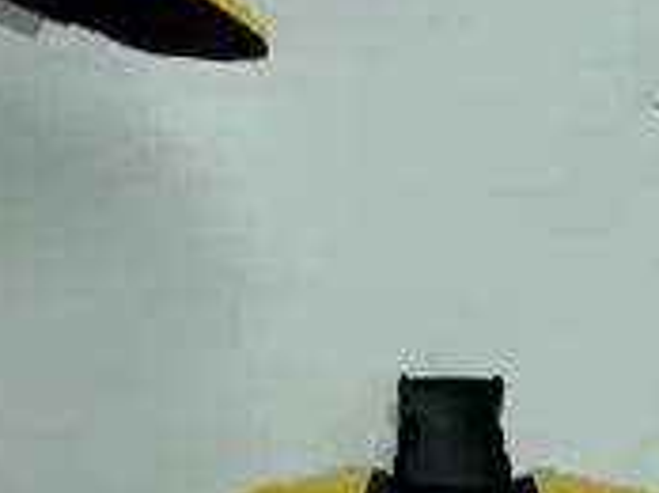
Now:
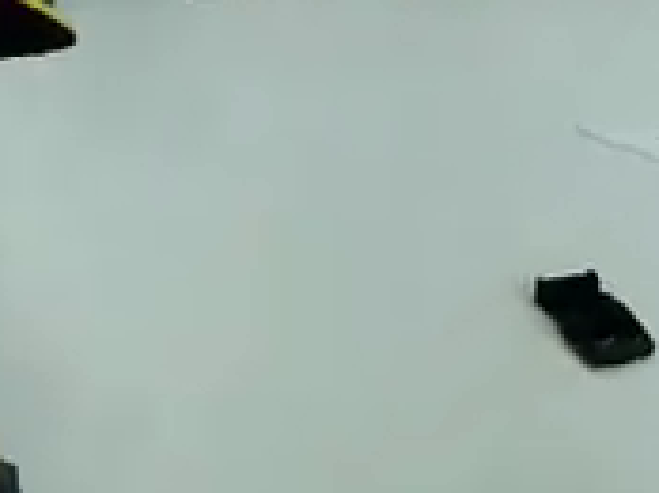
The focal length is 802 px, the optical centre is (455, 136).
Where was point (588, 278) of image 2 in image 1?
[480, 380]
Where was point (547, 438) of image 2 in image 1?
out of view
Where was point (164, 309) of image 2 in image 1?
out of view
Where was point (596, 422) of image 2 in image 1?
out of view
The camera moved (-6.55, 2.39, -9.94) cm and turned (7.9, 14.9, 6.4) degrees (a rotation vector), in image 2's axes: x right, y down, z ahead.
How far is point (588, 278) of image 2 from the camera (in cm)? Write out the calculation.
Match in image 1: (480, 380)
Lens distortion: too large to triangulate
Depth by eye ≈ 23.4 cm
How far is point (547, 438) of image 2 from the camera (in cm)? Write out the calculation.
Match in image 1: out of view, so can't triangulate
Depth by eye ≈ 17.7 cm
